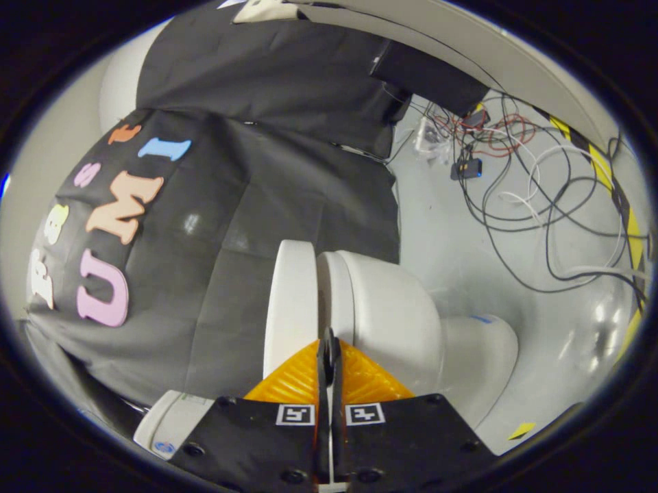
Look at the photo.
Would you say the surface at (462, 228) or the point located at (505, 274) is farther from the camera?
The surface at (462, 228) is deeper.
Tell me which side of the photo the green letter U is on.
The U is on the left, but it's pinkish purple, not green.
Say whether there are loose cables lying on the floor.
Yes, there are tangled cables.
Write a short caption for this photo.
Fisheye view of a gripper, colorful letters and a robot arm
